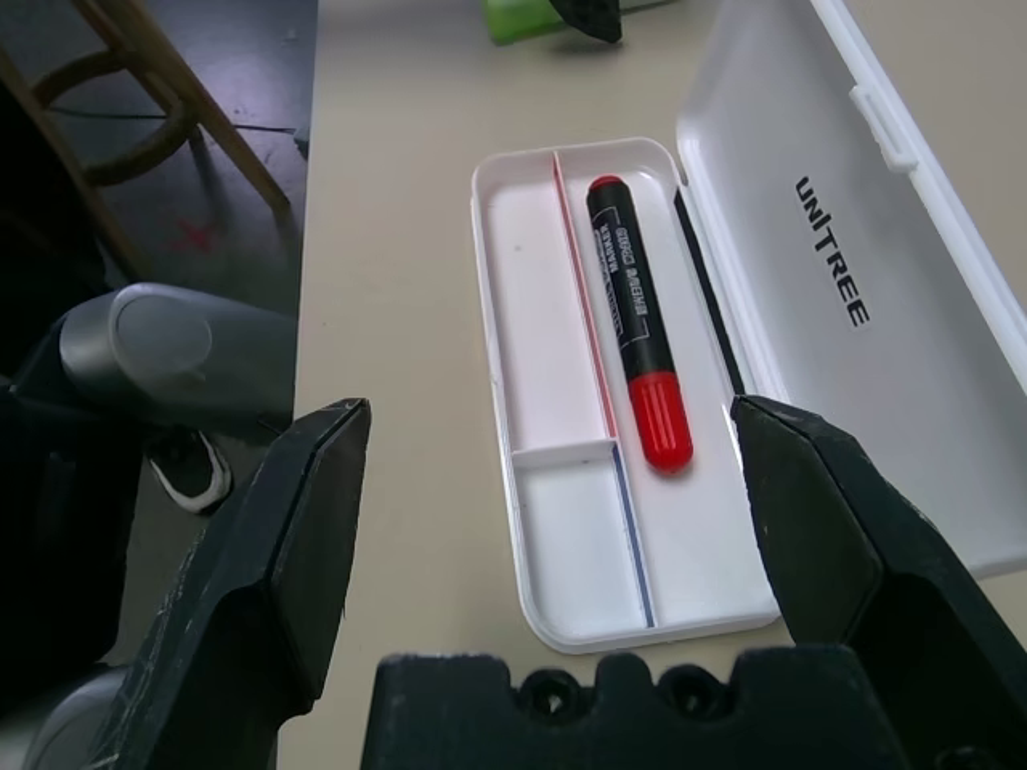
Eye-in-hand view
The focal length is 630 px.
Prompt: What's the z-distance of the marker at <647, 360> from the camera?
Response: 0.219 m from the camera.

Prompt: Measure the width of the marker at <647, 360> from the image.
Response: That'd be about 0.016 m.

